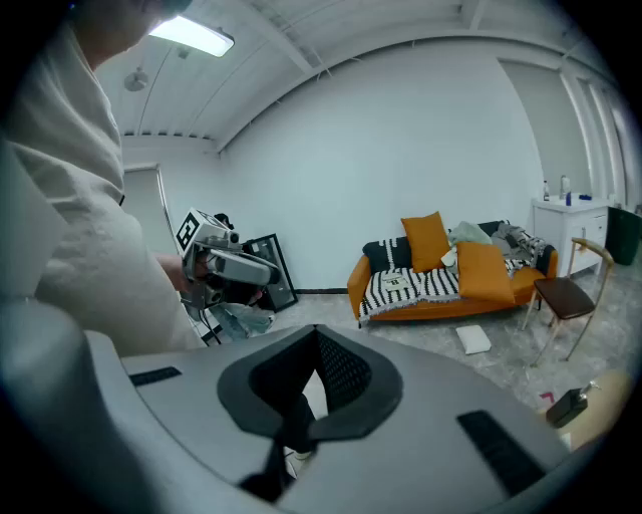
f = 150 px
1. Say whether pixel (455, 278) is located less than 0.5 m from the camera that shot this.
No.
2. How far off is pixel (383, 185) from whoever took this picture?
1.44 m.
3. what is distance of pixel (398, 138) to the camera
1.23 m.
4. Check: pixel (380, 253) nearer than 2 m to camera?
Yes.
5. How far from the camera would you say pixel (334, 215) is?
1.75 m.
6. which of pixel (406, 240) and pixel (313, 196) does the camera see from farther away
Pixel (313, 196).
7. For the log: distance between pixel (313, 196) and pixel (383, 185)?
0.83 m.
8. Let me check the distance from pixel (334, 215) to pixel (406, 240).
0.85 m.
